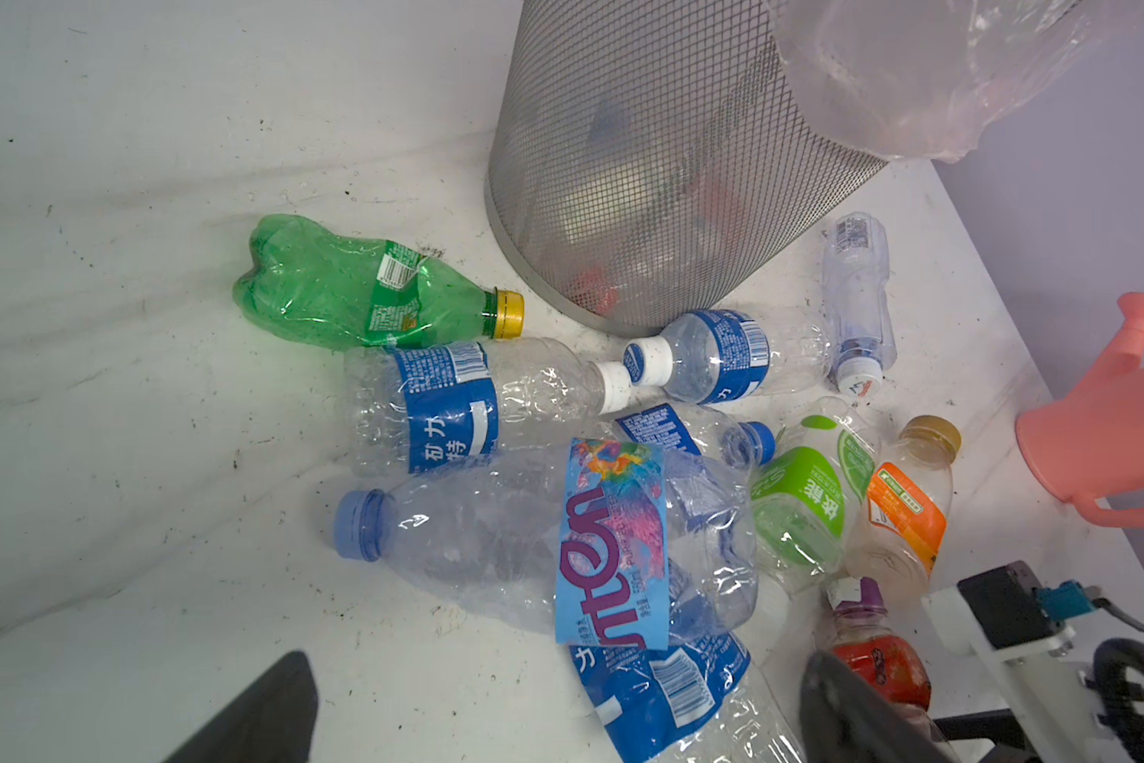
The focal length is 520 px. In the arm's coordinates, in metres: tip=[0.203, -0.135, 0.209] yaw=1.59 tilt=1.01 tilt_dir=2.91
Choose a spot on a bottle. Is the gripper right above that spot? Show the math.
Bottle: pixel (330, 290)
Spot straight below the gripper: (416, 693)
Error right in the picture ≈ -0.074 m
Error up in the picture ≈ 0.181 m
Picture right, in the arm's axes = (cos(yaw), sin(yaw)) = (cos(1.59), sin(1.59)) = (-0.019, 1.000)
Picture up, in the arm's axes = (-sin(yaw), cos(yaw)) = (-1.000, -0.019)
Move = error right × picture right + error up × picture up = -0.074 × (-0.019, 1.000) + 0.181 × (-1.000, -0.019) = (-0.180, -0.077) m
New position = tip + move = (0.203, -0.135) + (-0.180, -0.077) = (0.023, -0.212) m
Distance to move = √((-0.180)² + (-0.077)²) = 0.196 m
Lined up (within 0.02 m)? 0.196 ≥ 0.02, so no
